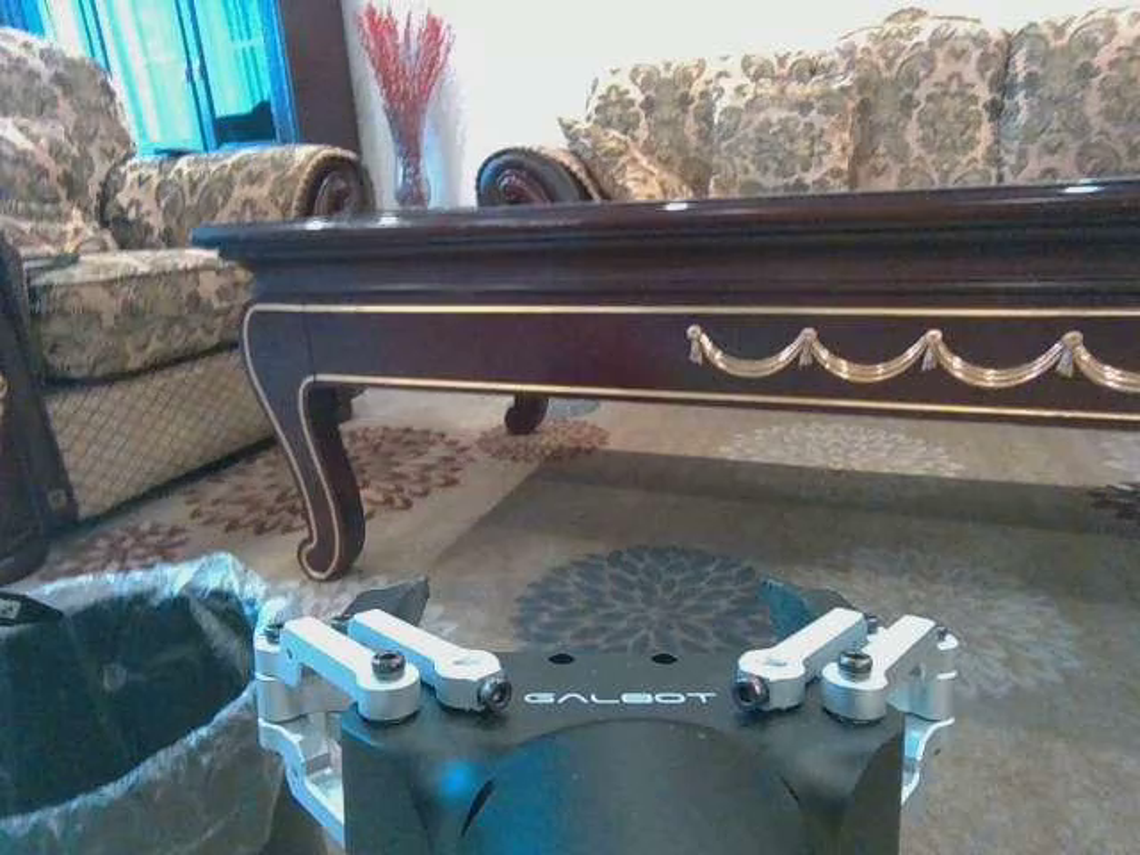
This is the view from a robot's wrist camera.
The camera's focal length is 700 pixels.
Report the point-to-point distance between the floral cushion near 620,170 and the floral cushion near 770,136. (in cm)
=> 48.9cm
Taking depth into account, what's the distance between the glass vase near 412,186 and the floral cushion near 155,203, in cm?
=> 130.4cm
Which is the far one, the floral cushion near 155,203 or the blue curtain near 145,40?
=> the blue curtain
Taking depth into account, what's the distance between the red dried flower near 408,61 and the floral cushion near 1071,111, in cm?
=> 225.3cm
